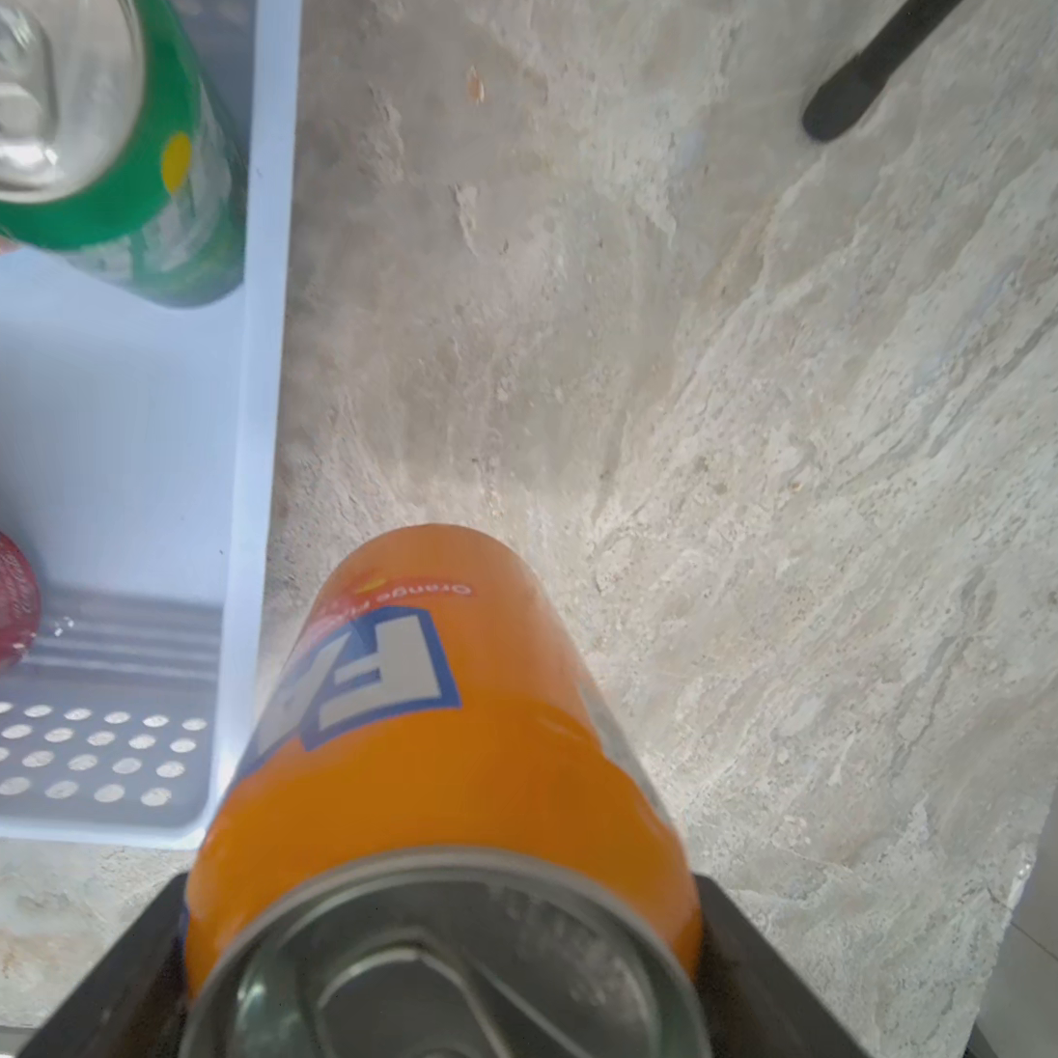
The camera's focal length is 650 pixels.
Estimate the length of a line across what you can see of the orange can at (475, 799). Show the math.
Physical size ≈ 5.9 cm
Edges: (225, 799), (657, 799)
Size in the image = 657 − 225 = 432 px
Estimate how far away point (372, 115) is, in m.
0.245
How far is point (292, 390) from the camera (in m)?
0.260
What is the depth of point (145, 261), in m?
0.171
